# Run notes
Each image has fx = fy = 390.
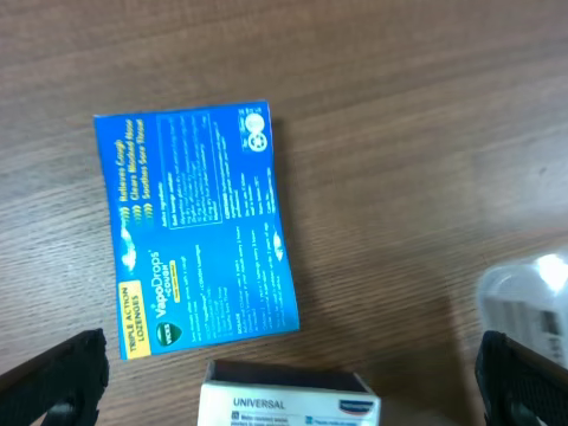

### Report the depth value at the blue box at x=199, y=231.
18.1 cm.

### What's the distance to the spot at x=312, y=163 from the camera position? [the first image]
22.0 cm.

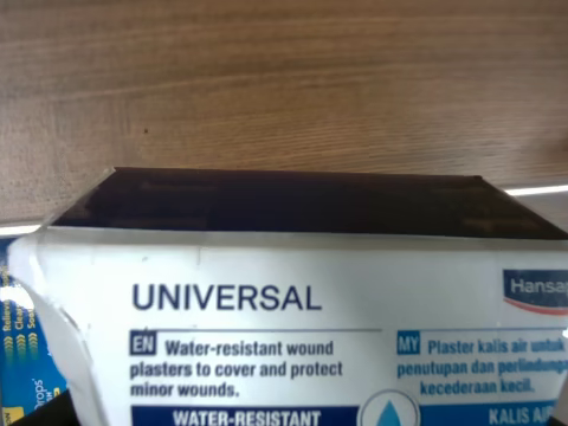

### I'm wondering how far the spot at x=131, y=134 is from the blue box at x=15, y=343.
11.7 cm.

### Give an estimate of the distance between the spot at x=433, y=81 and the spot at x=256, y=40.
11.3 cm.

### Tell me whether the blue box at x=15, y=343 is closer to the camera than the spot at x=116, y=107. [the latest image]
Yes.

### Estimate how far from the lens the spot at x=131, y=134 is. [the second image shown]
21.6 cm.

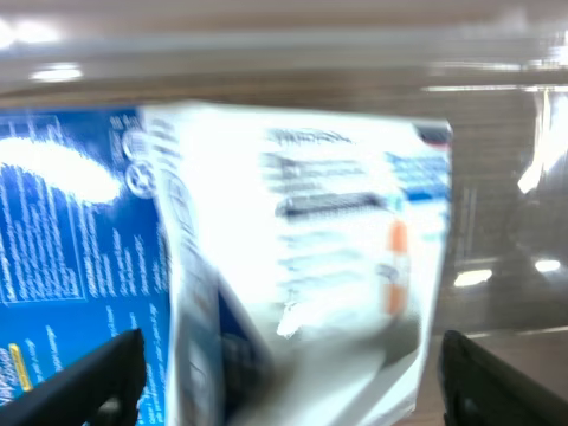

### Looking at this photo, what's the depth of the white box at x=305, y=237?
11.0 cm.

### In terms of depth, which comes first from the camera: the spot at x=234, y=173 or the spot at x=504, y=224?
The spot at x=234, y=173.

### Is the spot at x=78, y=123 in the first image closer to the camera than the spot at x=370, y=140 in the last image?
No.

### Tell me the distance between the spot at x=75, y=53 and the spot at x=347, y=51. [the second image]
15.3 cm.

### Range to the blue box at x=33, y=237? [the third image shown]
11.6 cm.

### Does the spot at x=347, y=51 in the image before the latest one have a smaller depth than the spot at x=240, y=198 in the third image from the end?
No.

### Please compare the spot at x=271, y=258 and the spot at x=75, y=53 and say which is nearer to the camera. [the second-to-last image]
The spot at x=271, y=258.

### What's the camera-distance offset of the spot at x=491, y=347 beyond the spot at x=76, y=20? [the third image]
4.8 cm.

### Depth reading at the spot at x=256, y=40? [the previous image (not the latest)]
22.3 cm.

